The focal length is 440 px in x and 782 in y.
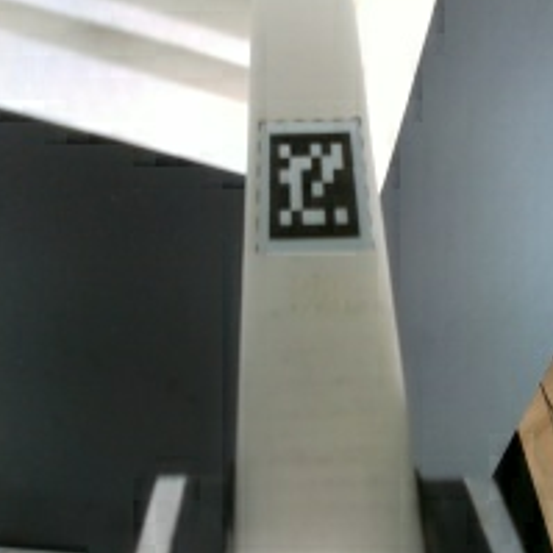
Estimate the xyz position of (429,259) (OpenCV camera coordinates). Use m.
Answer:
(0.094, -0.006, 0.267)

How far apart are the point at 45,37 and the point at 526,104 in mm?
225

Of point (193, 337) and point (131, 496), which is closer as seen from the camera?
point (193, 337)

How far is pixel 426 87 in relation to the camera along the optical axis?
220mm

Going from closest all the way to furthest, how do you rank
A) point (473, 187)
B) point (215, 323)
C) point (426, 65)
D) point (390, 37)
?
1. point (390, 37)
2. point (426, 65)
3. point (473, 187)
4. point (215, 323)

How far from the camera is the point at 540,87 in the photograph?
0.22 meters

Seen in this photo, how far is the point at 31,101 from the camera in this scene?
17.8 centimetres

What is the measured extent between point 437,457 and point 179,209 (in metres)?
0.24

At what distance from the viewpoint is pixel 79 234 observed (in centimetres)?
24.5

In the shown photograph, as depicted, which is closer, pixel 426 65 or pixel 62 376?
pixel 426 65

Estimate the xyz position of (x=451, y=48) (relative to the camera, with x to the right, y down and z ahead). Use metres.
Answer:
(0.085, -0.063, 0.211)

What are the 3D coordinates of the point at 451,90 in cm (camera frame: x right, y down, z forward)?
(8.9, -5.3, 22.1)

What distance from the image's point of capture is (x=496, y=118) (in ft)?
0.75

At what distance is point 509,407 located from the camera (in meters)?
0.33

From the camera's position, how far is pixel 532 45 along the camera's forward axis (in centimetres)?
21.3

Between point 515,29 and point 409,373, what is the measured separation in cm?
14.8

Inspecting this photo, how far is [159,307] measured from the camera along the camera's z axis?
0.27 m

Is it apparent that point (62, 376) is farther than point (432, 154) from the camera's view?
Yes

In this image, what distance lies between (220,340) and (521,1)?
197 millimetres

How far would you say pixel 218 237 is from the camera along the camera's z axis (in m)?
0.25

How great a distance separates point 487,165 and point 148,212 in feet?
0.61

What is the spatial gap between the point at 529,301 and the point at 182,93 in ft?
0.78

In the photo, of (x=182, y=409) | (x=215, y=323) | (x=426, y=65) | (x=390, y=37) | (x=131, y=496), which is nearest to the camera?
(x=390, y=37)
